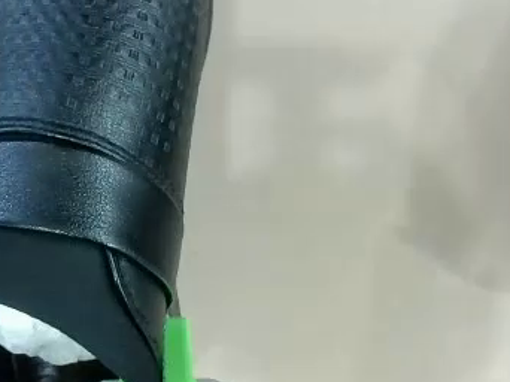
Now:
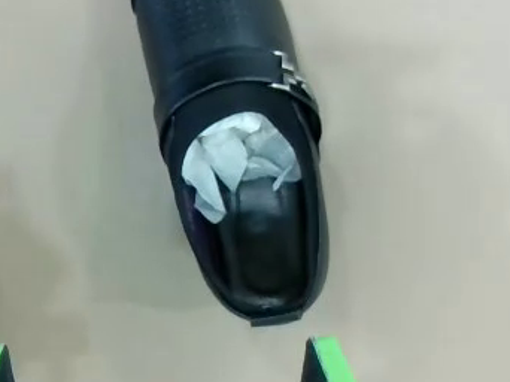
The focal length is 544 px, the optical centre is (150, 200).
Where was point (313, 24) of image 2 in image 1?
out of view
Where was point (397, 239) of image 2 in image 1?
out of view
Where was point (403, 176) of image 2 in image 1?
out of view
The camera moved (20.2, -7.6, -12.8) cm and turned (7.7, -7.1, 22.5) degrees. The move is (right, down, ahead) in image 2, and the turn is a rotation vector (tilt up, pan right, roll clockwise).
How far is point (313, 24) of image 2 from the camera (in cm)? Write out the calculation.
Match in image 1: out of view, so can't triangulate
Estimated depth ≈ 31.9 cm
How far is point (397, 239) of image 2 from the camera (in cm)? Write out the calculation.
Match in image 1: out of view, so can't triangulate
Estimated depth ≈ 32.9 cm
